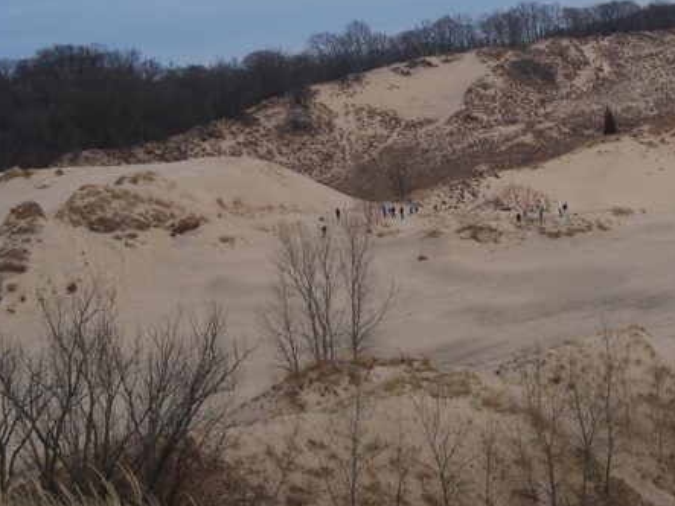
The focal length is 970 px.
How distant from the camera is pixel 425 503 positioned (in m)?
18.8

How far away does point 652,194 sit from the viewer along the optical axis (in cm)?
4515

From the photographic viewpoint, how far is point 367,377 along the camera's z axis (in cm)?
2176

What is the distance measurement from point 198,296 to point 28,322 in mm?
4970

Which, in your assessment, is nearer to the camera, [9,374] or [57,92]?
[9,374]

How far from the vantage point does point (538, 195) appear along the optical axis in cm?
4269

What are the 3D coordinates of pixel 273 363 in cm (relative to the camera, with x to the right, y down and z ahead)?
(-168, 297, 2721)

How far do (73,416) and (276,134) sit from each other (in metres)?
55.2

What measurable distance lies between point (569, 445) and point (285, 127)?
5394cm

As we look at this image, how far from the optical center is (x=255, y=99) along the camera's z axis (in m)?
77.8

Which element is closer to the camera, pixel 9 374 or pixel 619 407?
pixel 9 374

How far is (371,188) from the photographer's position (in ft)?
184

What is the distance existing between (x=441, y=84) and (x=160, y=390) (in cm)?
6547

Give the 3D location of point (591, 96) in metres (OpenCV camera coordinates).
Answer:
(19.55, -12.01, 72.89)

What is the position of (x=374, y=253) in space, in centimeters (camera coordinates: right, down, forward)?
(129, 2, 3399)

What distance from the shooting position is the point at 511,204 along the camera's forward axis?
135ft

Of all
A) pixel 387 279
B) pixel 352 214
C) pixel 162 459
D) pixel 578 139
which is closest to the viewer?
pixel 162 459

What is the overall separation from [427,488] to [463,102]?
58086mm

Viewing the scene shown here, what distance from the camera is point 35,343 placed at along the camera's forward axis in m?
28.4

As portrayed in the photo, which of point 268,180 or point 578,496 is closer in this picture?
point 578,496

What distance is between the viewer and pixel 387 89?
257ft

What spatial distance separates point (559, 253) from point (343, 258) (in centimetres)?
825

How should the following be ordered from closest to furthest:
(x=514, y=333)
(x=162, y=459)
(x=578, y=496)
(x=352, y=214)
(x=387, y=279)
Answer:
(x=162, y=459) < (x=578, y=496) < (x=514, y=333) < (x=387, y=279) < (x=352, y=214)
